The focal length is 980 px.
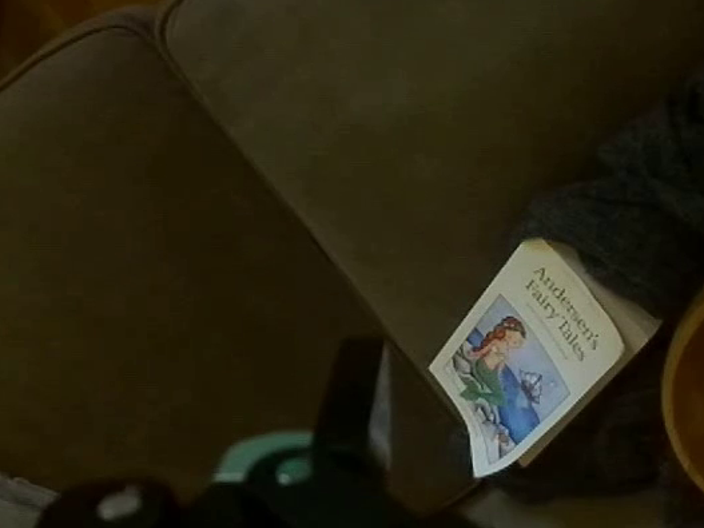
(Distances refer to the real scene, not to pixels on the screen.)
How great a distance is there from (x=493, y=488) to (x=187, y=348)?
1.098 ft

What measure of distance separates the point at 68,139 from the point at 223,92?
0.15 meters

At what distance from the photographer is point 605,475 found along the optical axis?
2.815 feet

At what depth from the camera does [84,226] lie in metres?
0.91

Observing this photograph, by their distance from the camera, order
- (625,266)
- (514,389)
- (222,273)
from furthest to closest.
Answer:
1. (222,273)
2. (514,389)
3. (625,266)

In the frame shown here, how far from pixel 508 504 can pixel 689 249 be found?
39.0 centimetres

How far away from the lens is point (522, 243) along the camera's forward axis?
0.78 m

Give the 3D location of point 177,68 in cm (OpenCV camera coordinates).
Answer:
(-14.5, -16.4, 84.7)

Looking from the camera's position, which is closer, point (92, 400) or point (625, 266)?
point (625, 266)

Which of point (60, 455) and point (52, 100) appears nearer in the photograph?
point (52, 100)

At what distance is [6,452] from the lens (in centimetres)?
100.2

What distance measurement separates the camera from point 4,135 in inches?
35.51

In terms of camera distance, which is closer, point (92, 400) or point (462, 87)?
point (462, 87)

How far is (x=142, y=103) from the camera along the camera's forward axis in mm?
867

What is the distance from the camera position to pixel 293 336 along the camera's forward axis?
3.020 ft

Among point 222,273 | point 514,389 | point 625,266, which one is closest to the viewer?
point 625,266

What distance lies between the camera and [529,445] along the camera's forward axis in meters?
0.80

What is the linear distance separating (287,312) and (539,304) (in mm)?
247

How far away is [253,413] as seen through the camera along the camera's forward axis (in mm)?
954

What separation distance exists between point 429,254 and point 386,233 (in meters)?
0.04

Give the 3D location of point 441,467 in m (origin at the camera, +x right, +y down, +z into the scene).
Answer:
(0.090, 0.202, 0.974)

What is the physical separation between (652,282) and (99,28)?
522 millimetres

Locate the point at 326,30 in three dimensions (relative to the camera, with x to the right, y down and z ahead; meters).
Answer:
(-0.019, -0.187, 0.788)
